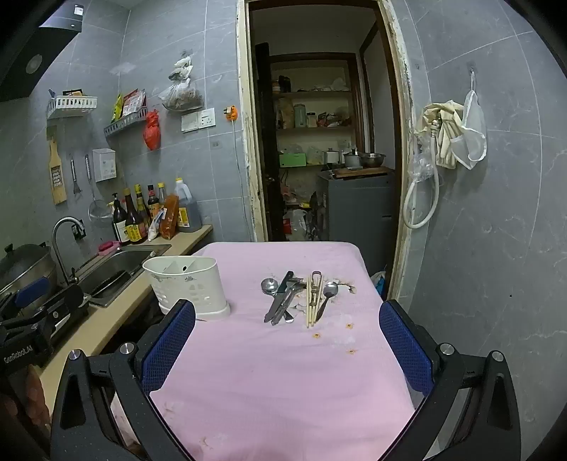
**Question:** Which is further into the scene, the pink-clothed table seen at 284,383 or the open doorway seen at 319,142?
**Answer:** the open doorway

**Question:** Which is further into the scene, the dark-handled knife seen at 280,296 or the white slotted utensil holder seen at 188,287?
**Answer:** the dark-handled knife

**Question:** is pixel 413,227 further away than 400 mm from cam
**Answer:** yep

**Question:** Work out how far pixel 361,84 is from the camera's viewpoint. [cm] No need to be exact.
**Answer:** roughly 162 cm

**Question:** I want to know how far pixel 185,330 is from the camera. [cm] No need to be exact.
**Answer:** roughly 9 cm

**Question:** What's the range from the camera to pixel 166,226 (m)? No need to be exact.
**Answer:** roughly 0.89 m

